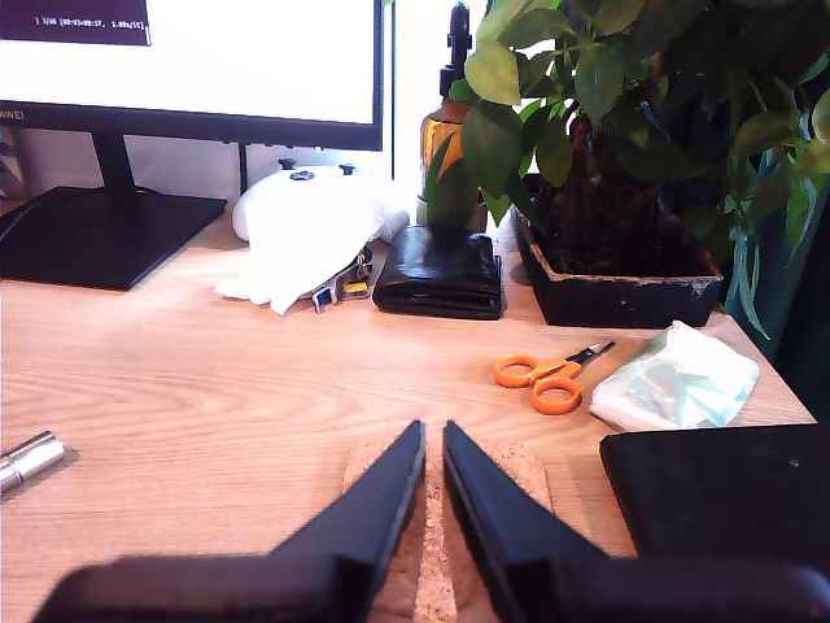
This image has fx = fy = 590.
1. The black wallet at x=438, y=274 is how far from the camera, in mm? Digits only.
424
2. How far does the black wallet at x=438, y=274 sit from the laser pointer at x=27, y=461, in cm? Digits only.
26.4
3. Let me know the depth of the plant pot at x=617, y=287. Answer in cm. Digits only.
39.6
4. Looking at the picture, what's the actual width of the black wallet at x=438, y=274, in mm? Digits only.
90
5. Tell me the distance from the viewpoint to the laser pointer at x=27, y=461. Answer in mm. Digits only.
282
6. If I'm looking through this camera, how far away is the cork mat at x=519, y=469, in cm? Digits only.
29.5
